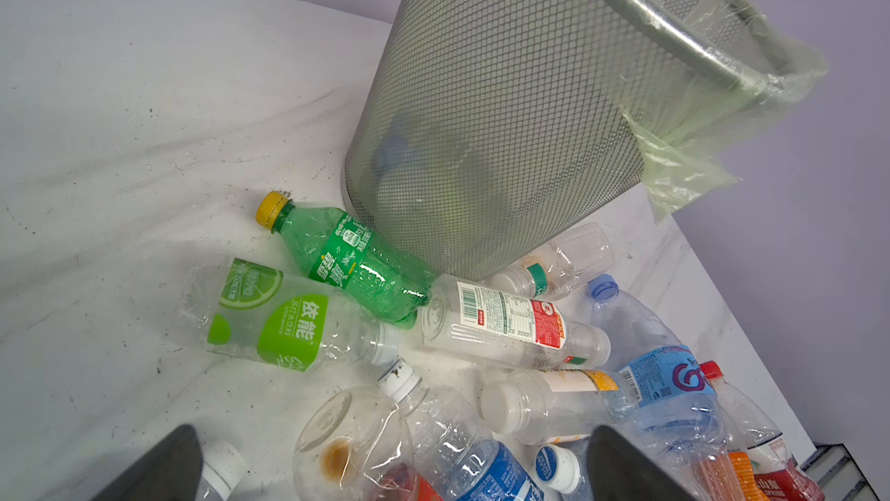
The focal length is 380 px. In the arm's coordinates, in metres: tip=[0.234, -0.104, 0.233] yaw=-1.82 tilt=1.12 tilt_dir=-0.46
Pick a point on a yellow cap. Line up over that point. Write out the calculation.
Yellow cap: pixel (273, 210)
Spot straight below the gripper: (263, 494)
Gap right in the picture ≈ -0.033 m (measured in the arm's xy plane; from this camera angle, the point appears right of the landing spot)
Gap up in the picture ≈ 0.185 m
Picture right, in the arm's axes = (cos(yaw), sin(yaw)) = (cos(-1.82), sin(-1.82)) = (-0.247, -0.969)
Picture up, in the arm's axes = (-sin(yaw), cos(yaw)) = (0.969, -0.247)
Move = gap right * picture right + gap up * picture up = -0.033 * (-0.247, -0.969) + 0.185 * (0.969, -0.247) = (0.187, -0.014) m
Target = tip + move = (0.234, -0.104) + (0.187, -0.014) = (0.421, -0.118) m
Distance to move = sqrt(0.187^2 + (-0.014)^2) = 0.188 m
Lined up to begin with (within 0.02 m)? 0.188 >= 0.02, so no
